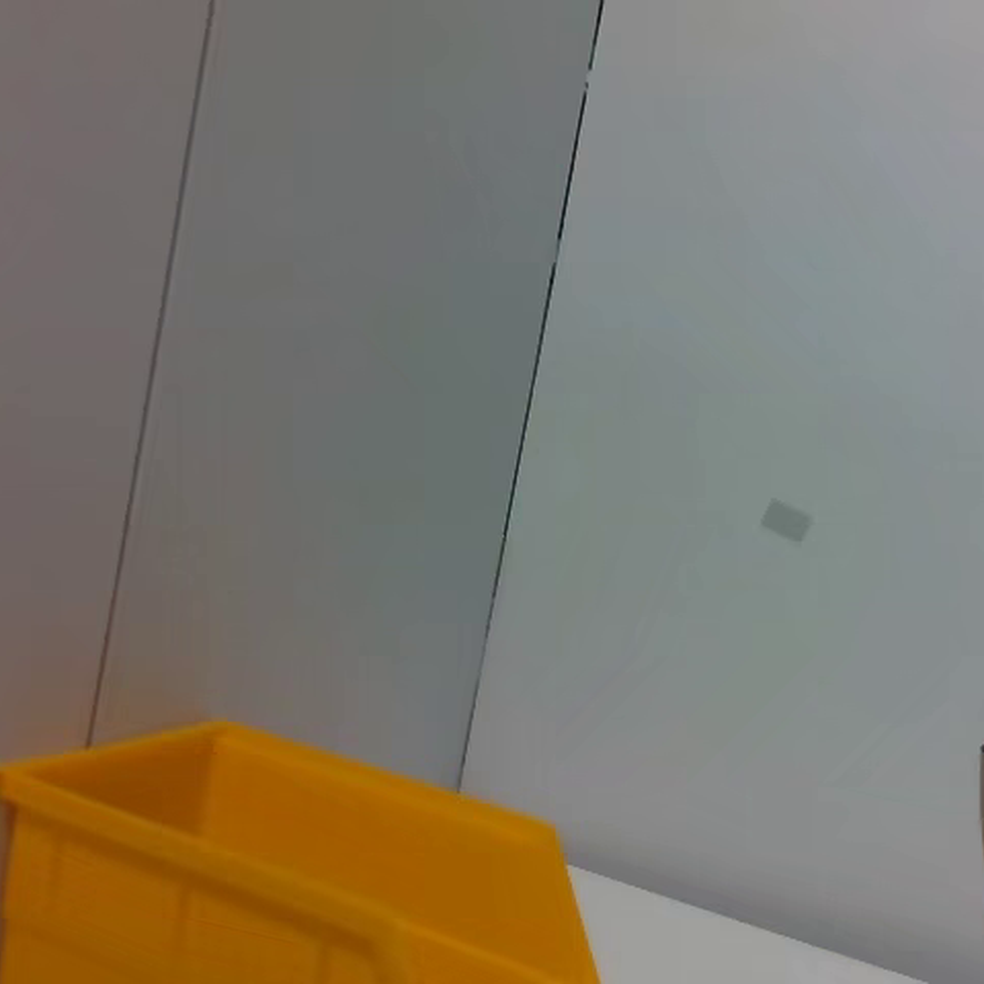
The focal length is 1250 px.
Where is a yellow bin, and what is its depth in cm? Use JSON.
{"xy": [216, 851], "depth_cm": 45.3}
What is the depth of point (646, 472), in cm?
90.8
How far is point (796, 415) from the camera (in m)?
0.87
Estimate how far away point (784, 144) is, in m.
0.88
